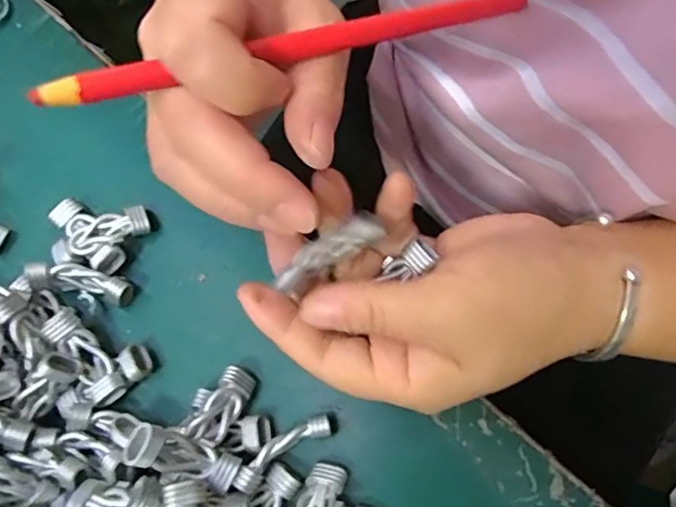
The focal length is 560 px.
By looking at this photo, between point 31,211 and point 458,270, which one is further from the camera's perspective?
point 31,211

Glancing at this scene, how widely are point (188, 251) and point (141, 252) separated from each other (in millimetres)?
23

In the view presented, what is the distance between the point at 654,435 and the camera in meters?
0.380

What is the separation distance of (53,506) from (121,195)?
143 mm

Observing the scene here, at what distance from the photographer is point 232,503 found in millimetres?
216

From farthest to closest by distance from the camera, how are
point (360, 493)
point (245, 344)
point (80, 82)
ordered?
point (245, 344), point (360, 493), point (80, 82)

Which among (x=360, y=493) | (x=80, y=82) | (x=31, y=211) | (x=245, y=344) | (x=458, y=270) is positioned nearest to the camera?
(x=80, y=82)

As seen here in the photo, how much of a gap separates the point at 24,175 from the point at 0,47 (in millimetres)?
75

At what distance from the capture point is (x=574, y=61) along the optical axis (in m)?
0.207

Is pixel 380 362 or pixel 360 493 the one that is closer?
pixel 380 362

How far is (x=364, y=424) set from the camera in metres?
0.242

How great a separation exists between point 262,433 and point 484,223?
127 mm

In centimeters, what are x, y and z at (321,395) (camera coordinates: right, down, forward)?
(-0.7, 6.3, 24.7)

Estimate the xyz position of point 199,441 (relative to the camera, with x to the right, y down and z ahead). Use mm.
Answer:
(-55, 75, 223)

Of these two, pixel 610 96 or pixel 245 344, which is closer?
pixel 610 96

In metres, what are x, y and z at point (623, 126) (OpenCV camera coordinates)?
(0.102, -0.045, 0.197)

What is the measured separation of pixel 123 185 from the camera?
0.286 m

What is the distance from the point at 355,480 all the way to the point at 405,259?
0.314ft

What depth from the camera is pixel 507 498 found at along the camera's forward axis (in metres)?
0.227

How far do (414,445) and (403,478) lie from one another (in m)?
0.014

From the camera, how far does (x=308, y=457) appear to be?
0.782ft

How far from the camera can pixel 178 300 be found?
0.261m

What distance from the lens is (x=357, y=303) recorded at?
194mm
